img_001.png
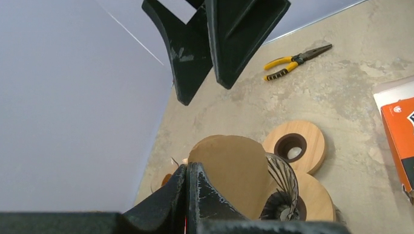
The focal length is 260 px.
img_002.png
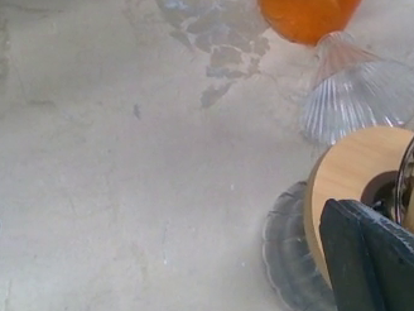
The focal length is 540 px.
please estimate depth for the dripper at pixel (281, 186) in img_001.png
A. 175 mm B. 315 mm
B
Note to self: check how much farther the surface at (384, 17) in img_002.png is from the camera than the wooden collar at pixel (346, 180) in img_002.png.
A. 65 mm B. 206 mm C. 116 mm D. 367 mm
B
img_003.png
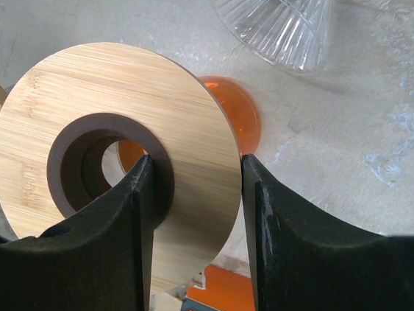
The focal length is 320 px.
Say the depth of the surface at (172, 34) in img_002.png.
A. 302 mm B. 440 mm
B
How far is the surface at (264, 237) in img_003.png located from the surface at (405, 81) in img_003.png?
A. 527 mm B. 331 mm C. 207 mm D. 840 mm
C
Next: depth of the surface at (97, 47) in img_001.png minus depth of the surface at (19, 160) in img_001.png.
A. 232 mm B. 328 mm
A
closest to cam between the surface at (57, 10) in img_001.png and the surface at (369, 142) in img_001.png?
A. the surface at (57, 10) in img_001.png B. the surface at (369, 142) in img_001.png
B
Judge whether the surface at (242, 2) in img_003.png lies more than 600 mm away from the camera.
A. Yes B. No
B
